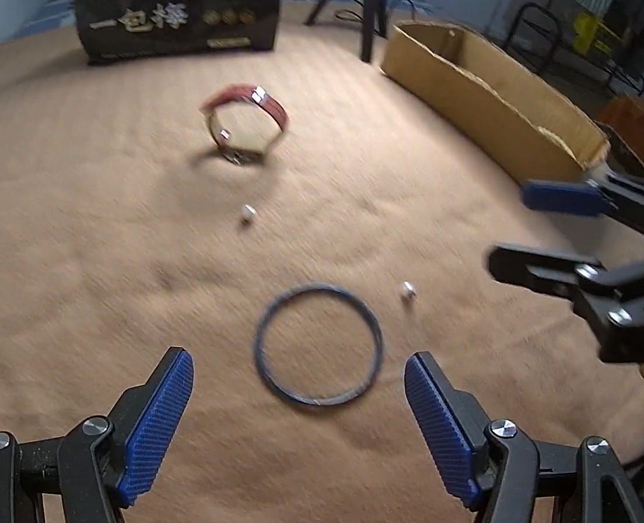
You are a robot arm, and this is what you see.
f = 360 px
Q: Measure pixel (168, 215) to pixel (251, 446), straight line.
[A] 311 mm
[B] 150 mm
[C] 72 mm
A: B
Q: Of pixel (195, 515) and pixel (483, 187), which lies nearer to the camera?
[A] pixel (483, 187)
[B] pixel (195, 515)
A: B
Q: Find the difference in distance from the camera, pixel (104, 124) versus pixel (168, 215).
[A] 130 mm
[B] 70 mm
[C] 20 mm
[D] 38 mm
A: D
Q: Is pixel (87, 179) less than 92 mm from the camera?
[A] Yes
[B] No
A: B
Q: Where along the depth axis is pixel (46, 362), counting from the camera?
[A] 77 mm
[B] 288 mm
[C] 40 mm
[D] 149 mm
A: D
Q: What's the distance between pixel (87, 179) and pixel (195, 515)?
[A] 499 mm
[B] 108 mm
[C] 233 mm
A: C
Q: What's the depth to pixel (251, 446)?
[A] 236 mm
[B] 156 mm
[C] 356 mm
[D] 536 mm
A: B
